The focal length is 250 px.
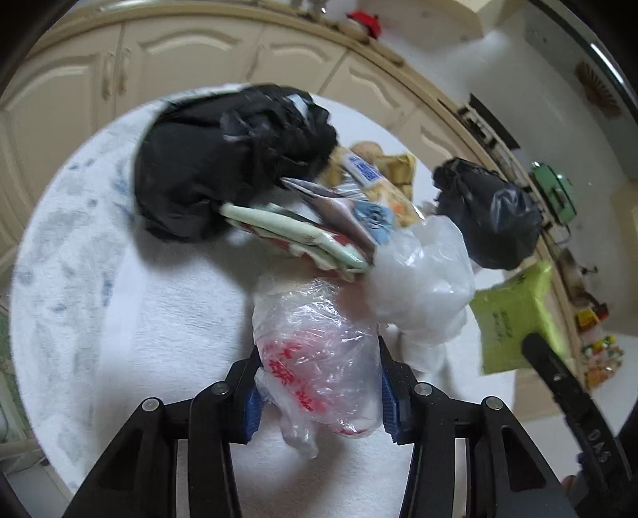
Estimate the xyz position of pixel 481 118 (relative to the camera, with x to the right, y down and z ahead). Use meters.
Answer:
(0.609, -0.606, 0.640)

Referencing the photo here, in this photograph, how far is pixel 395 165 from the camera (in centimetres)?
19.9

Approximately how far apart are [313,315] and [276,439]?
8.3cm

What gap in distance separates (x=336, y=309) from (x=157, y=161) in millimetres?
113

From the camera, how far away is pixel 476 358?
9.51 inches

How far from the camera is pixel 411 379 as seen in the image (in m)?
0.085

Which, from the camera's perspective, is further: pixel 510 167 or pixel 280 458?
pixel 510 167

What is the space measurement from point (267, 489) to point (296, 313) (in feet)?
0.355

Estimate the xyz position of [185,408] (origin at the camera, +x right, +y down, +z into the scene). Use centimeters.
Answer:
(-4.7, 4.5, 6.9)

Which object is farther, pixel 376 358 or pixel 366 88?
pixel 366 88

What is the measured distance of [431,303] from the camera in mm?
90

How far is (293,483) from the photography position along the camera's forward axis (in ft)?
0.355

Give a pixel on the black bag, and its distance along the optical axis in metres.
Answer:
(235, 159), 0.112 metres

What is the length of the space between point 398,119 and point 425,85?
631mm

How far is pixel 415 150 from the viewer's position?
785 mm

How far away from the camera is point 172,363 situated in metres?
0.111

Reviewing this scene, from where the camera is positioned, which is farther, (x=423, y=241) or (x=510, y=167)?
(x=510, y=167)

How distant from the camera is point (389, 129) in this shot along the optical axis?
0.811m

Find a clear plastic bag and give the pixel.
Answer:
(319,358)
